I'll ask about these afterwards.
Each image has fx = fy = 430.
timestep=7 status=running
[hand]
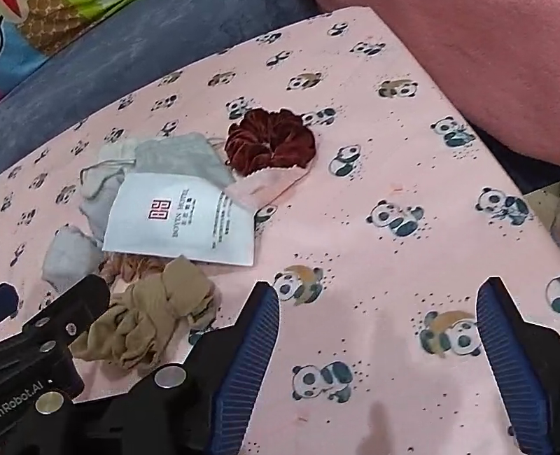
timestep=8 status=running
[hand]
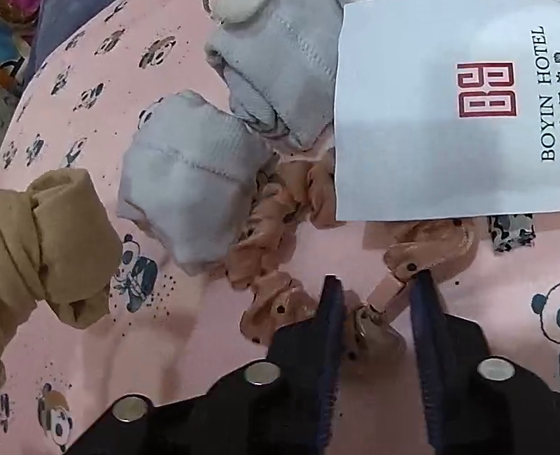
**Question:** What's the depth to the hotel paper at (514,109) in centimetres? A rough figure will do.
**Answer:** 9 cm

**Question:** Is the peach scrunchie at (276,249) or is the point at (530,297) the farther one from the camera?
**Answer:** the peach scrunchie at (276,249)

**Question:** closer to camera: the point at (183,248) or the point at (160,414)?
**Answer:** the point at (160,414)

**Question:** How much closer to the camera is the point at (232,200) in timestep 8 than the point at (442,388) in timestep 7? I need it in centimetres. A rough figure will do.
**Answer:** 5 cm

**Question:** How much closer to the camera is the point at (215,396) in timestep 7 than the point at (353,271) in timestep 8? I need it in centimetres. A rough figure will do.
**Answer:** 5 cm

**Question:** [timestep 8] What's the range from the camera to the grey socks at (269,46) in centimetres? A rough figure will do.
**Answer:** 13 cm

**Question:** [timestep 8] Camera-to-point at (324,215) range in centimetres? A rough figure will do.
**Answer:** 14 cm

